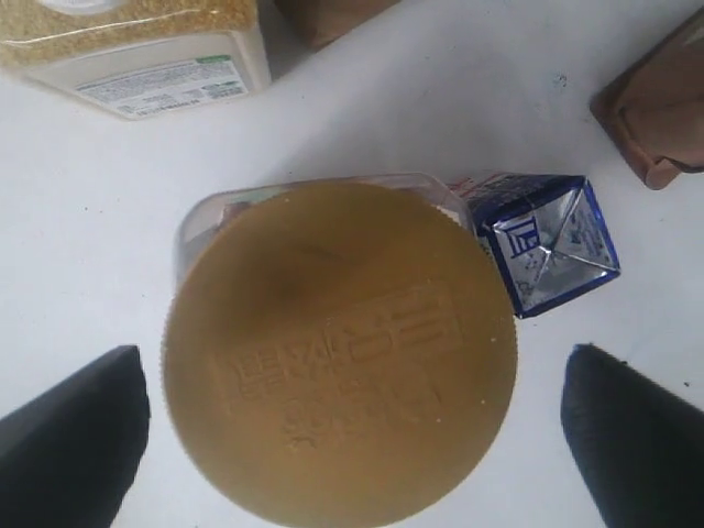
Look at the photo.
### Which has the larger depth value, point x=80, y=343 or point x=342, y=403?
Point x=80, y=343.

### Measure the straight-line distance from point x=682, y=57 to point x=408, y=441.
Roughly 22.1 cm.

### How much more distant than point x=408, y=441 is point x=682, y=57?
Roughly 11.3 cm.

### Find the depth of point x=275, y=200.
Roughly 13.1 cm.

